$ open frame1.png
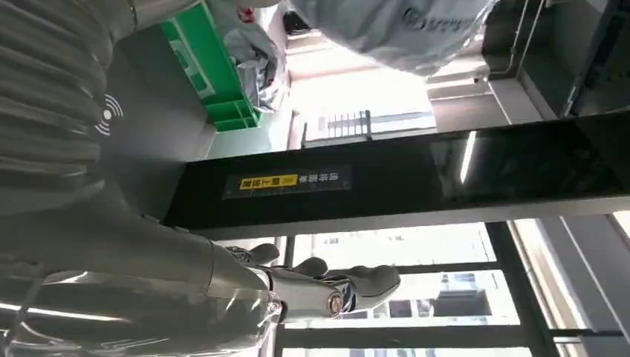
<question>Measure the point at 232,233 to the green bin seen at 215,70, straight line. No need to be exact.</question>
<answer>~35 centimeters</answer>
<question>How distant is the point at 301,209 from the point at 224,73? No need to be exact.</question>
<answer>~36 centimeters</answer>
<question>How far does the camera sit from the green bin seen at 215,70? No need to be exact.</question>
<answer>~65 centimeters</answer>
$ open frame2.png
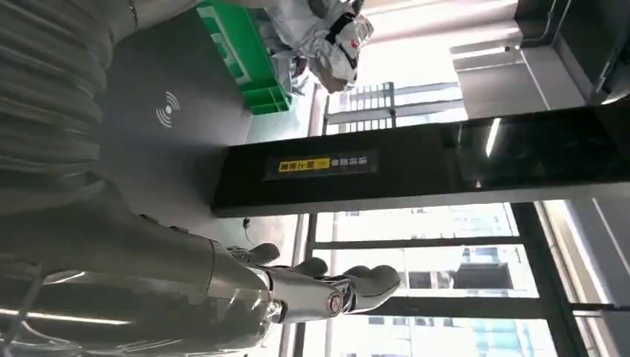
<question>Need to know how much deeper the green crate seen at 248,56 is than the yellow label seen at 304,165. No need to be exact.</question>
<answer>~12 centimeters</answer>
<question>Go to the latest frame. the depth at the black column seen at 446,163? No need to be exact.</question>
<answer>~50 centimeters</answer>
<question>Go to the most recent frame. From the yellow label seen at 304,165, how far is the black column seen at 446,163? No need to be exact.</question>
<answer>~24 centimeters</answer>
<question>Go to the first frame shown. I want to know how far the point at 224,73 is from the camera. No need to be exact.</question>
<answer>~65 centimeters</answer>
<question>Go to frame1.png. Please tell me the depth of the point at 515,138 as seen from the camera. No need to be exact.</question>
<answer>~47 centimeters</answer>
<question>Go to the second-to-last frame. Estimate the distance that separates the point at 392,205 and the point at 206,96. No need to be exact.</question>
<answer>~47 centimeters</answer>
